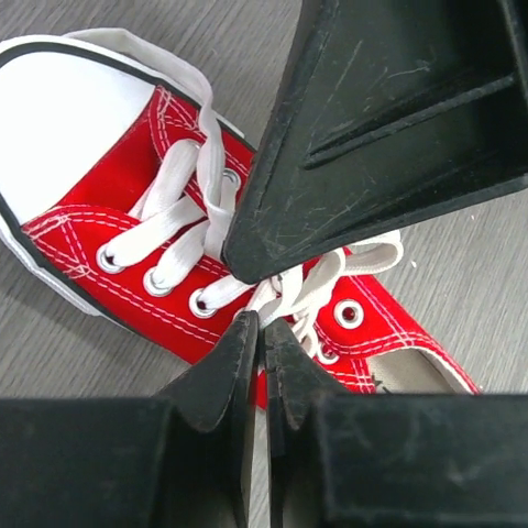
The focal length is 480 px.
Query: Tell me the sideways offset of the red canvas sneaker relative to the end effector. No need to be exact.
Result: Left 5 cm.
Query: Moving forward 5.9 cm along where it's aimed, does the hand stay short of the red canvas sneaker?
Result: No.
